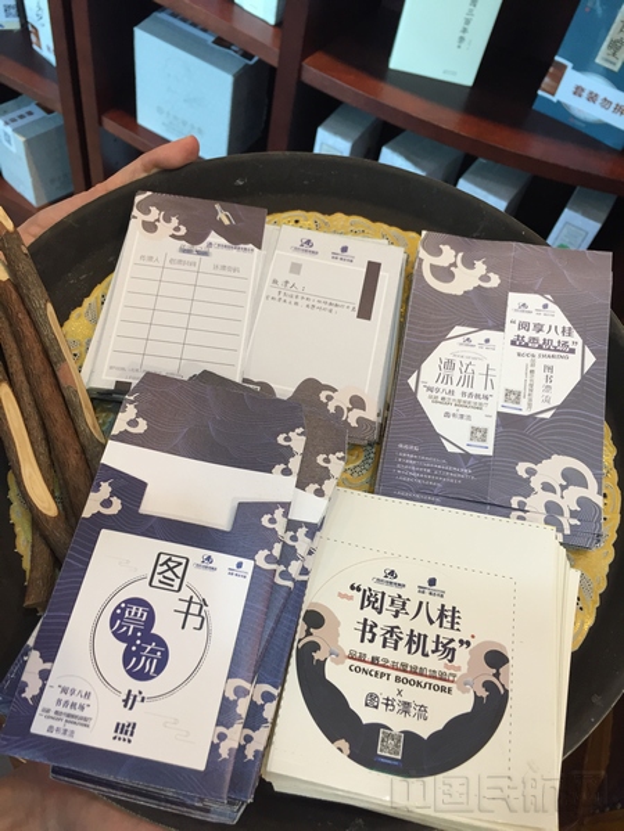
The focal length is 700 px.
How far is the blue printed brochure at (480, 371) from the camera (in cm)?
44.6
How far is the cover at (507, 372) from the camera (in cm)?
44.6
